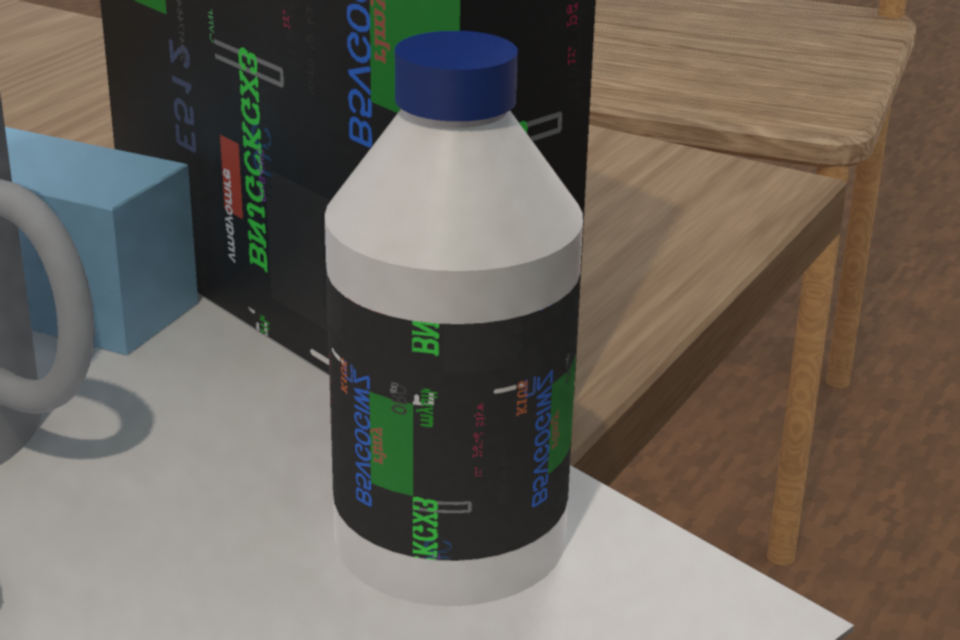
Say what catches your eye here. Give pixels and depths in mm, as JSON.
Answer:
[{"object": "bottle", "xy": [452, 337], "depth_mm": 383}]

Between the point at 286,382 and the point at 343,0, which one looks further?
the point at 286,382

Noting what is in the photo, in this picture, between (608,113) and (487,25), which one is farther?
(608,113)

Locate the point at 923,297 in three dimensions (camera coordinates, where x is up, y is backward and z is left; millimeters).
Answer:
(30, -2119, -599)

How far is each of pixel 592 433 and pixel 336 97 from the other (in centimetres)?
13.4

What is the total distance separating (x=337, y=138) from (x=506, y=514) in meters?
0.138

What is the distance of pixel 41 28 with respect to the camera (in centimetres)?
86.3

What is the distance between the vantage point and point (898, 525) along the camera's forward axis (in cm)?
164.9

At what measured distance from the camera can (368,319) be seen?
1.276 feet

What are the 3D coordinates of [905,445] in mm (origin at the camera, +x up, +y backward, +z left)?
(-143, -1788, -485)

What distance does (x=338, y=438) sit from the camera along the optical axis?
1.375ft

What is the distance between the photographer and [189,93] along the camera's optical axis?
0.540 metres

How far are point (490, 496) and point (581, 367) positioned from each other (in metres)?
0.141

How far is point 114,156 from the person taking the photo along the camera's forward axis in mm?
552

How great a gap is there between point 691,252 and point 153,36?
0.737 feet

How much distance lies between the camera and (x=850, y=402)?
187.1cm

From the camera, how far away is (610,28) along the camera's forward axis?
1.634 meters
